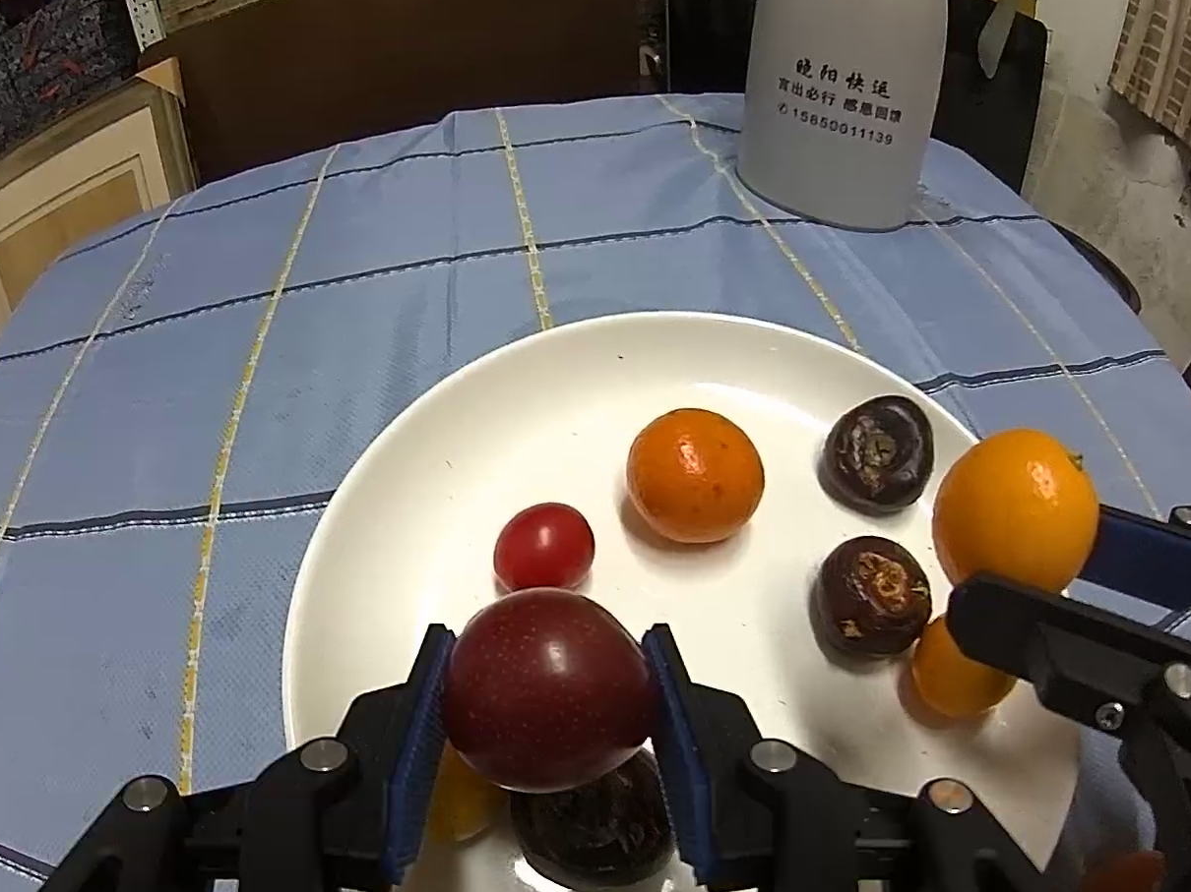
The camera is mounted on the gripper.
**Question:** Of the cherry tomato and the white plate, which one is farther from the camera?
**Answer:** white plate

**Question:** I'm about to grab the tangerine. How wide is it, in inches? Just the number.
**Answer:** 1.8

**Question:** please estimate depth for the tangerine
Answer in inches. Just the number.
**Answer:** 7.0

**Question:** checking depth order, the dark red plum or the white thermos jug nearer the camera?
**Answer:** dark red plum

